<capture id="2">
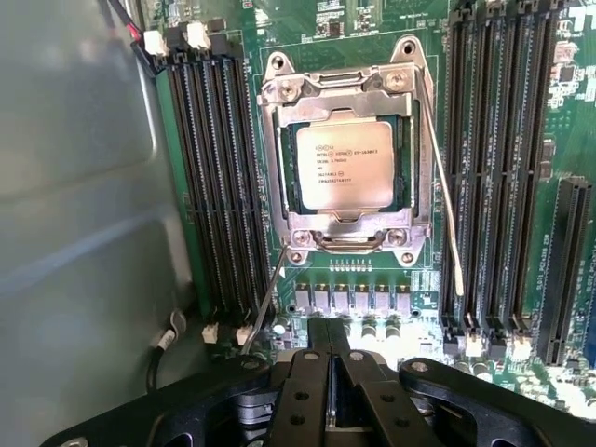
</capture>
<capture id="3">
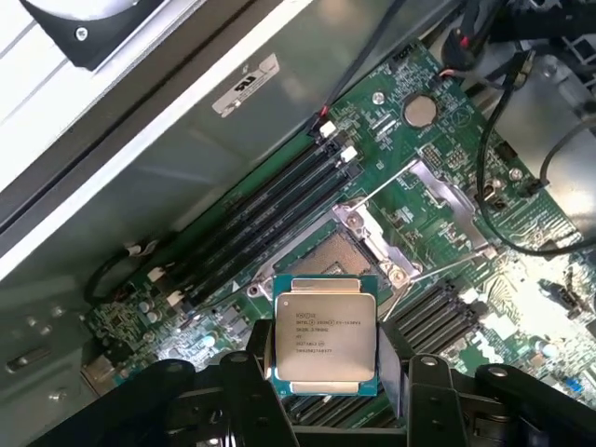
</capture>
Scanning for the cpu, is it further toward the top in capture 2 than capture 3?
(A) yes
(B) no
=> A
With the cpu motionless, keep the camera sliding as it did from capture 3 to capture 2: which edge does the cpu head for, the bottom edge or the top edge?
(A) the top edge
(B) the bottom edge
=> A
